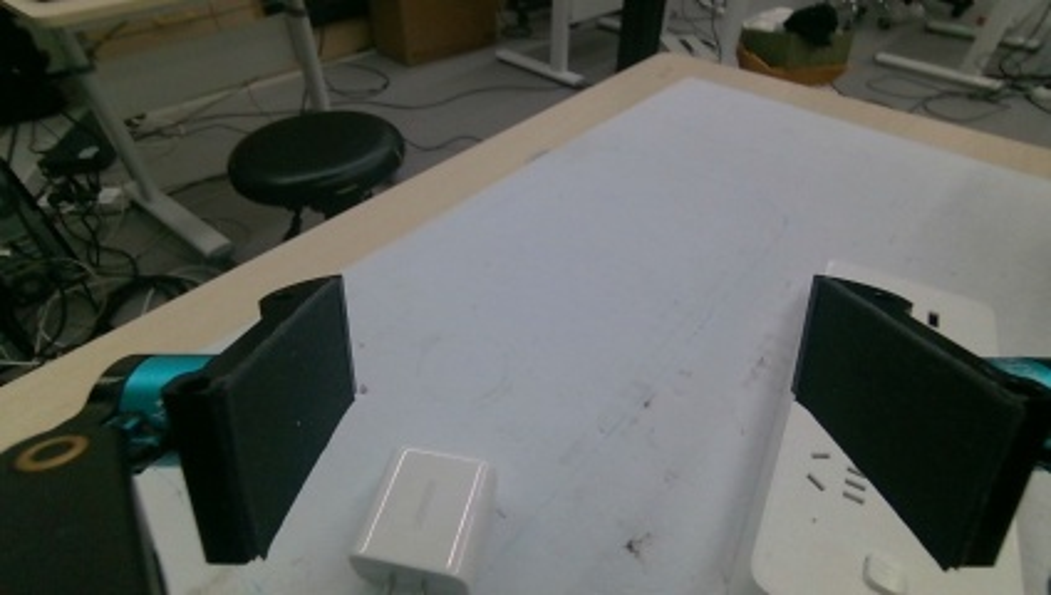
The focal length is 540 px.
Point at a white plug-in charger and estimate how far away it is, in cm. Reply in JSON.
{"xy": [417, 551], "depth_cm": 20.0}
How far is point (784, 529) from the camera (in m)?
0.20
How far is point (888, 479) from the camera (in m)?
0.08
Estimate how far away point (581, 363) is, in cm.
30.2
